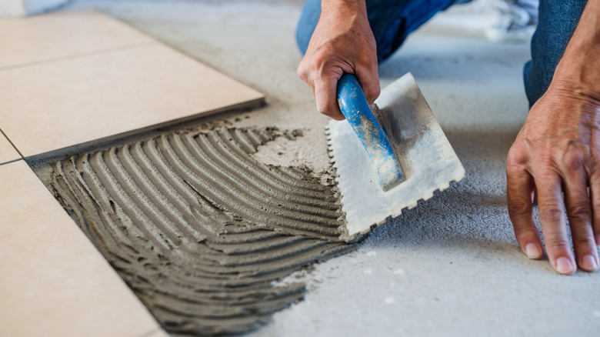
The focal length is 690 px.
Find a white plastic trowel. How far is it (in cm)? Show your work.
Location: (388, 153)
Endpoints: (383, 222), (392, 82)
Apparent span = sqrt((392 - 383)^2 + (222 - 82)^2) = 140 px
Physical span ≈ 16.0 cm
Distance from the camera = focal length * physical span / apparent span = 690 * 16.0 / 140 = 78.9 cm
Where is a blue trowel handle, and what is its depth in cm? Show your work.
Location: (368, 131)
Endpoints: (342, 75), (396, 185)
Apparent span = sqrt((396 - 342)^2 + (185 - 75)^2) = 123 px
Physical span ≈ 13.8 cm
Distance from the camera = focal length * physical span / apparent span = 690 * 13.8 / 123 = 77.4 cm
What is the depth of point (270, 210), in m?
0.81
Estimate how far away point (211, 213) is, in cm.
80.0
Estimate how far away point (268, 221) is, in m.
0.79
